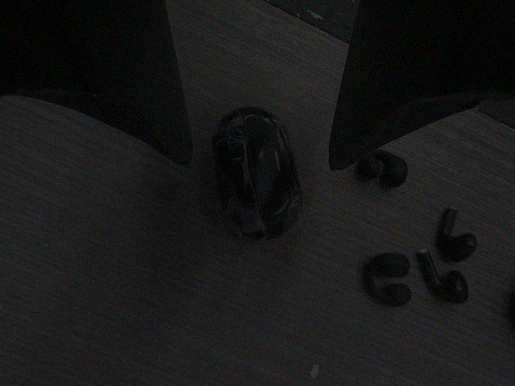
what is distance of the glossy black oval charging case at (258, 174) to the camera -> about 4.9 in
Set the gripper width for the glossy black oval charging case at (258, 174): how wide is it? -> about 1.3 in
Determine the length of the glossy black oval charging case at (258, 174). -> about 2.2 in
